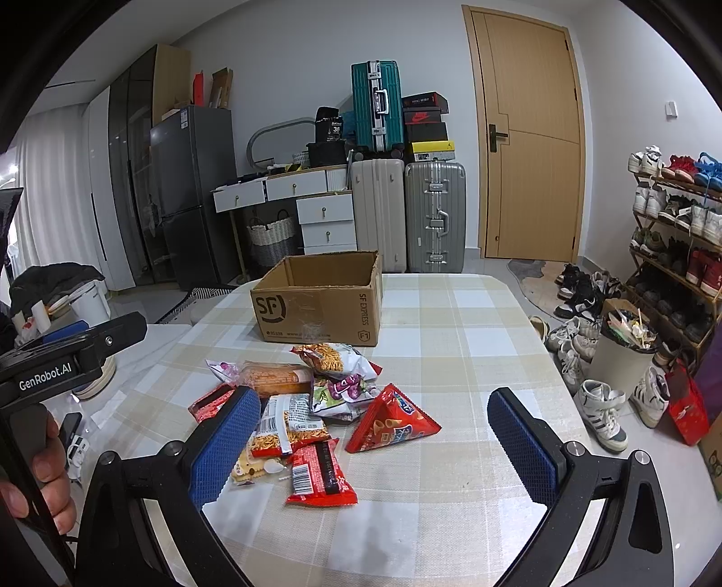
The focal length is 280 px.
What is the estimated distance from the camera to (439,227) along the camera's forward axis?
1.66 m

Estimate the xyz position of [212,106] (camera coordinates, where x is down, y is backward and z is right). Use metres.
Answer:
(-1.799, -1.587, -1.411)

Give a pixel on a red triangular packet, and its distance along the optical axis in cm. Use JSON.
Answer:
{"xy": [391, 422], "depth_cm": 27.4}

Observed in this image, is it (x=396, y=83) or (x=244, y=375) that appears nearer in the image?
(x=244, y=375)

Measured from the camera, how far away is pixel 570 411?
0.29 metres

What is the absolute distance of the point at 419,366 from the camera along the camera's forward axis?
15.99 inches

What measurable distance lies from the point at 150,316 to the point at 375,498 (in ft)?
7.81

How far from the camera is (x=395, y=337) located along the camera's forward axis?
474 mm

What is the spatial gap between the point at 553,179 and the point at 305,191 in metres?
2.14

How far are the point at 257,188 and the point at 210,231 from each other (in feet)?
1.89

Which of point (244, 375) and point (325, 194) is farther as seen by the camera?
point (325, 194)

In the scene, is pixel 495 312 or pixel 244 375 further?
pixel 495 312

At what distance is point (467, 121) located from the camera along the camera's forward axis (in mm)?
1760

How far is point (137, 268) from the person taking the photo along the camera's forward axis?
213.3 centimetres

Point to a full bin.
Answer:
[625,352]

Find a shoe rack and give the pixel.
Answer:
[677,235]

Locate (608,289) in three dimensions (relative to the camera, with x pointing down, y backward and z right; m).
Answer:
(-0.167, -1.422, 1.644)

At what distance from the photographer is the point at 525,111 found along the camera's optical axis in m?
1.64

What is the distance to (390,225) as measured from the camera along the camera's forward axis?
171.1 centimetres

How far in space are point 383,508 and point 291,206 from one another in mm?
1985
